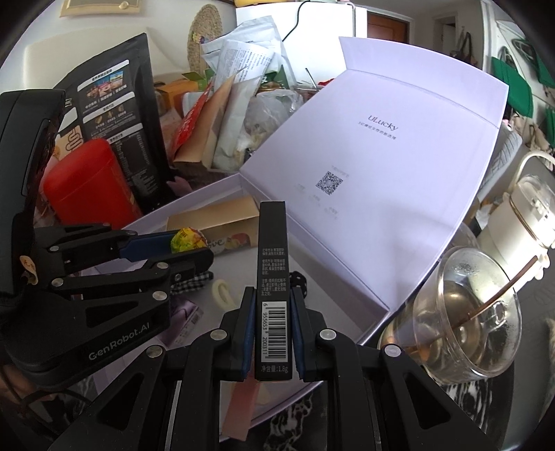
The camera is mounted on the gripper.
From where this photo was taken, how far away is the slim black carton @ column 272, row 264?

roughly 12.3 centimeters

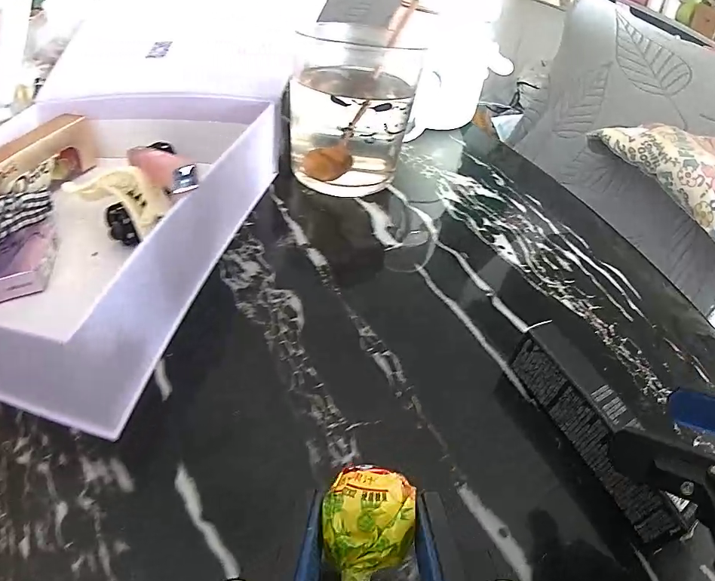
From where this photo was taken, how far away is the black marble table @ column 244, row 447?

roughly 17.0 centimeters

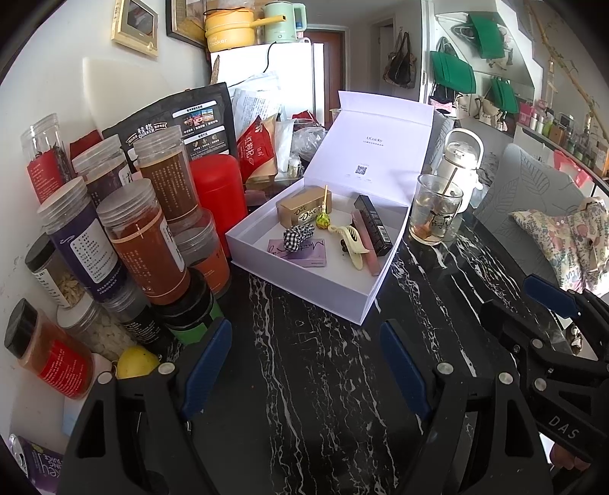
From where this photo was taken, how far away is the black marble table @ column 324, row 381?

roughly 23.1 centimeters

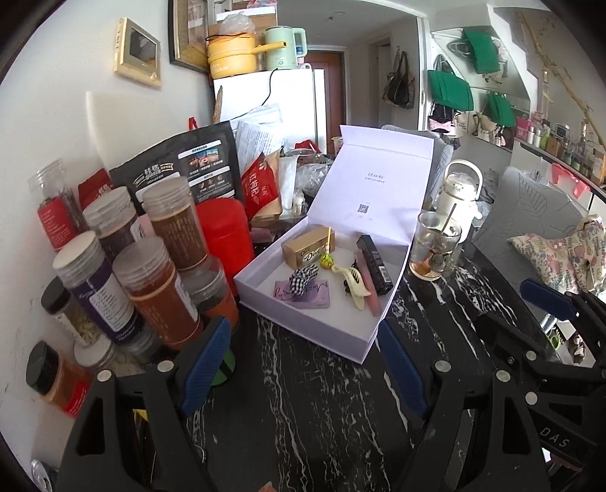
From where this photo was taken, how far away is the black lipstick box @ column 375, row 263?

roughly 38.4 centimeters

